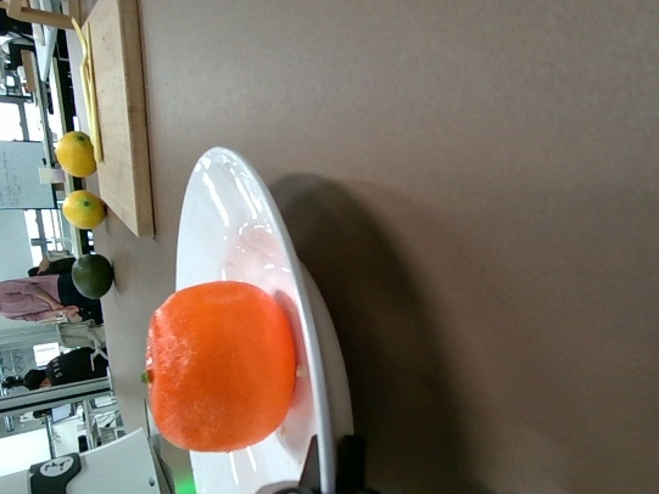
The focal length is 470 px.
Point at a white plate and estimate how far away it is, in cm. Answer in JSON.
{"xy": [235, 237], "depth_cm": 23.7}
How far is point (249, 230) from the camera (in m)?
0.227
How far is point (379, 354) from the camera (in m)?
0.175
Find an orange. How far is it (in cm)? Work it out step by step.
Location: (221, 352)
Opposite edges: (221, 281), (221, 450)
Apparent size = 450 - 281 = 169 px
Actual size ≈ 7.1 cm
Depth = focal length · actual size / apparent size = 470 · 7.1 / 169 = 19.7 cm
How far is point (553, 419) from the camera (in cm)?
11.6
